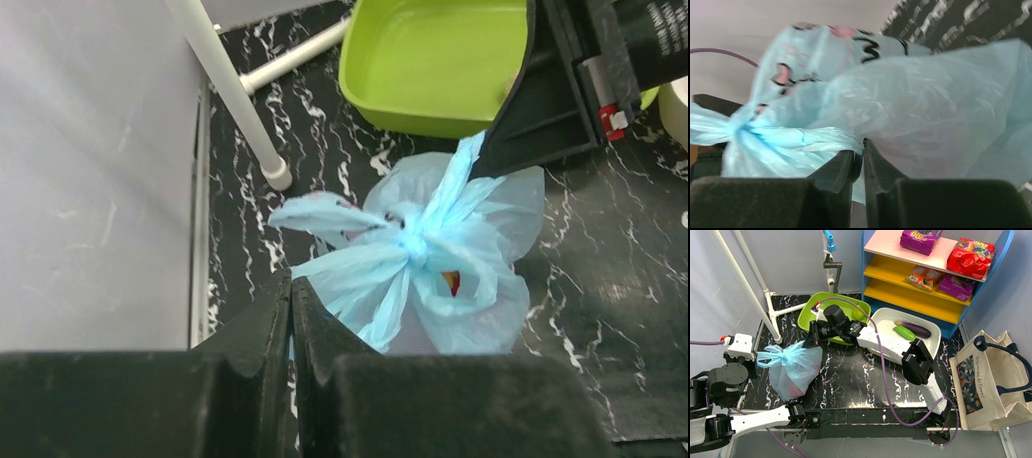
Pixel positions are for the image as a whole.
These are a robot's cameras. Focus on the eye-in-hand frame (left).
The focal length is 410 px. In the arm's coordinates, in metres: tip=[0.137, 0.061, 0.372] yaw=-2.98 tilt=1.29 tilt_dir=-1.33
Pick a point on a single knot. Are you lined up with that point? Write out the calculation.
Single knot: pixel (418, 246)
Going straight down, the gripper lands at: (378, 369)
Offset right in the picture ~ 0.049 m
Offset up in the picture ~ 0.037 m
Picture right, in the arm's axes = (cos(yaw), sin(yaw)) = (cos(-2.98), sin(-2.98)) = (-0.987, -0.161)
Picture up, in the arm's axes = (-sin(yaw), cos(yaw)) = (0.161, -0.987)
Move = offset right * picture right + offset up * picture up = 0.049 * (-0.987, -0.161) + 0.037 * (0.161, -0.987) = (-0.042, -0.044) m
Goal = tip + move = (0.137, 0.061) + (-0.042, -0.044) = (0.095, 0.017) m
Length of the move = sqrt((-0.042)**2 + (-0.044)**2) = 0.061 m
Lined up (within 0.02 m)? 0.061 >= 0.02, so no
